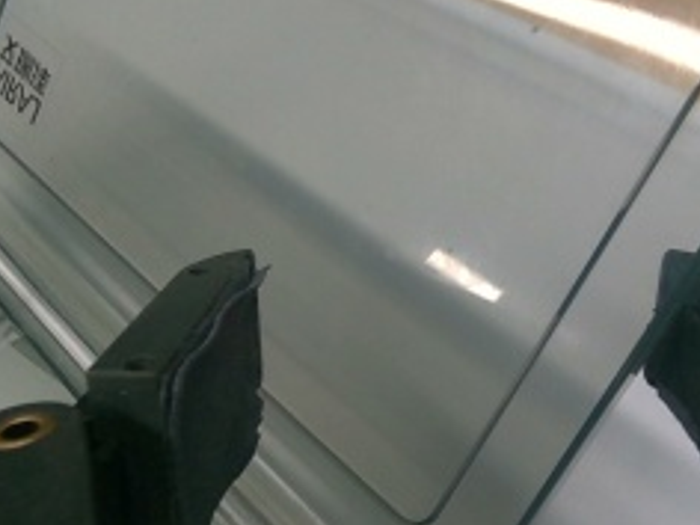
Question: Looking at this photo, what's the depth of point (452, 102), in centimeters? Tell me briefly.
Answer: 21.4cm or so.

Question: what is distance of point (333, 90) to the camera
Use centimeters. Tell me briefly.
Answer: Somewhere near 22.6cm.

Question: Range to point (401, 496), in centimeters? Tell me briefly.
Answer: Looks like 14.6cm.

